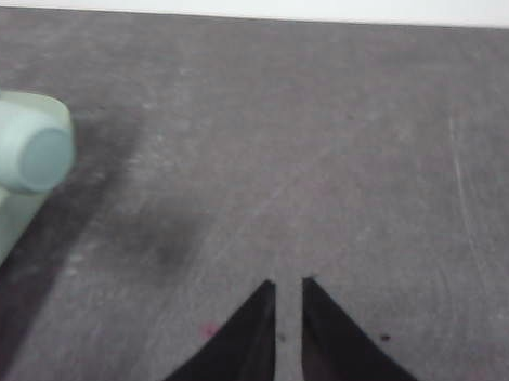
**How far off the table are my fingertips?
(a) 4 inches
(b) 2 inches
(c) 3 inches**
(a) 4 inches

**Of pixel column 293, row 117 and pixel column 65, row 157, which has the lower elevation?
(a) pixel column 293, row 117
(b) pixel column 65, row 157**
(a) pixel column 293, row 117

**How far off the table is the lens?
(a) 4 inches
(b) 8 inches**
(b) 8 inches

